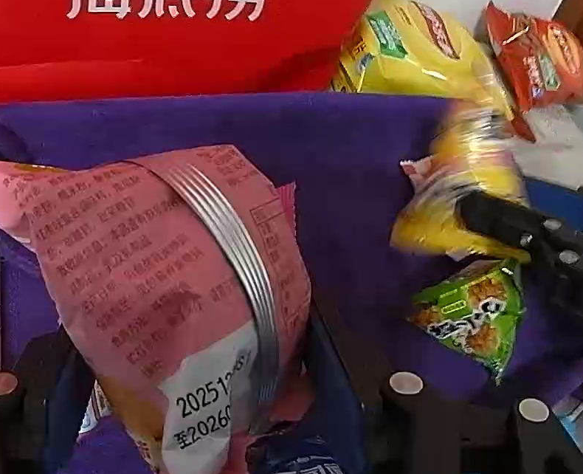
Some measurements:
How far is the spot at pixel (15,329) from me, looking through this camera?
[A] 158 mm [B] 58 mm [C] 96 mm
A
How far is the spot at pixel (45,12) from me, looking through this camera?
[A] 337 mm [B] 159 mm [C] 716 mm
B
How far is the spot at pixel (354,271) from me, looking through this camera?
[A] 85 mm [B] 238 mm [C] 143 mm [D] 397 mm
B
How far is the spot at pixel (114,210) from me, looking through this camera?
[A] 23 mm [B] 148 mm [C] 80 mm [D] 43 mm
C
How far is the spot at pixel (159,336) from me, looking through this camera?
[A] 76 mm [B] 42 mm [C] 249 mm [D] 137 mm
A
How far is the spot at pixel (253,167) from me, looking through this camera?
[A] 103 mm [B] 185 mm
A
